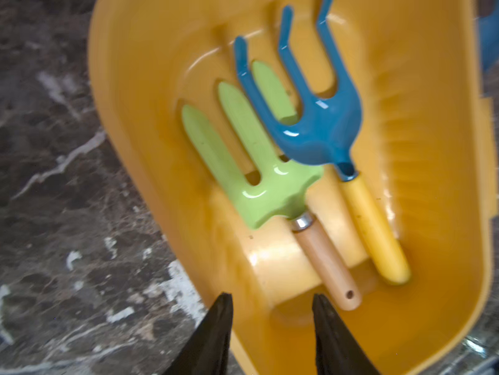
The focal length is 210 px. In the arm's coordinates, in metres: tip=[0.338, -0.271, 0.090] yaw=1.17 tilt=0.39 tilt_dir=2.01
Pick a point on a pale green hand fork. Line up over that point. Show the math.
Pale green hand fork: pixel (277, 197)
Where the gripper would land: (248, 240)
Error right in the image ≈ 0.021 m
Error up in the image ≈ 0.033 m
Image right, in the arm's axes = (cos(yaw), sin(yaw)) = (cos(1.17), sin(1.17)) = (0.390, 0.921)
Image up, in the arm's axes = (-sin(yaw), cos(yaw)) = (-0.921, 0.390)
Move = error right · image right + error up · image up = 0.021 · (0.390, 0.921) + 0.033 · (-0.921, 0.390) = (-0.022, 0.032) m
New position = tip + move = (0.338, -0.271) + (-0.022, 0.032) = (0.316, -0.239) m
Distance to move = √((-0.022)² + 0.032²) = 0.039 m
Lined up already (within 0.02 m)? 0.039 ≥ 0.02, so no
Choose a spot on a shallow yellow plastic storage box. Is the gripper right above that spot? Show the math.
Shallow yellow plastic storage box: pixel (240, 263)
Where the gripper would land: (248, 240)
Error right in the image ≈ -0.008 m
Error up in the image ≈ -0.012 m
Image right, in the arm's axes = (cos(yaw), sin(yaw)) = (cos(1.17), sin(1.17)) = (0.390, 0.921)
Image up, in the arm's axes = (-sin(yaw), cos(yaw)) = (-0.921, 0.390)
Move = error right · image right + error up · image up = -0.008 · (0.390, 0.921) + (-0.012) · (-0.921, 0.390) = (0.008, -0.012) m
New position = tip + move = (0.338, -0.271) + (0.008, -0.012) = (0.346, -0.283) m
Distance to move = √(0.008² + (-0.012)²) = 0.014 m
Lined up (within 0.02 m)? 0.014 < 0.02, so yes
